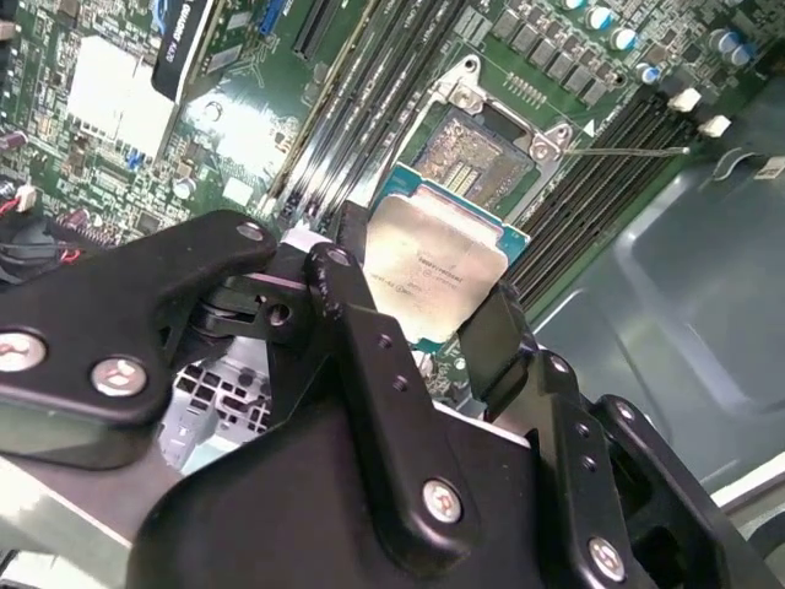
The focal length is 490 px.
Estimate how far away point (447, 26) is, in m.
0.213
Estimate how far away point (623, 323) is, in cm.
23.4
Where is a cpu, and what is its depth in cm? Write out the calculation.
Pixel: (432, 264)
Edges: (366, 227), (483, 297)
Size in pixels = √((483 − 366)² + (297 − 227)²) = 136 px
Real size ≈ 4.1 cm
Depth = focal length × real size / size in pixels = 490 × 4.1 / 136 = 14.8 cm
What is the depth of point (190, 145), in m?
0.246
